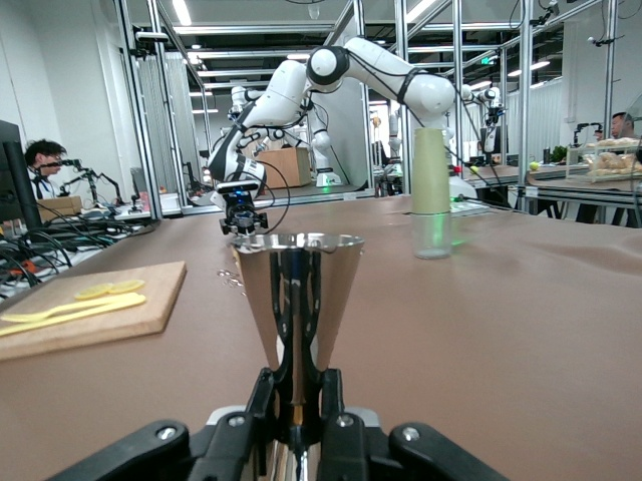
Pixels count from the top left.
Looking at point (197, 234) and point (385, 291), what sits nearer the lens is point (385, 291).
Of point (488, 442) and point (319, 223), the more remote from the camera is point (319, 223).
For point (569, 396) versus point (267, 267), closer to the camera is point (267, 267).
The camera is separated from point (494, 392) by 0.305 metres.
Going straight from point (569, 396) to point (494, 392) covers 0.053 metres.
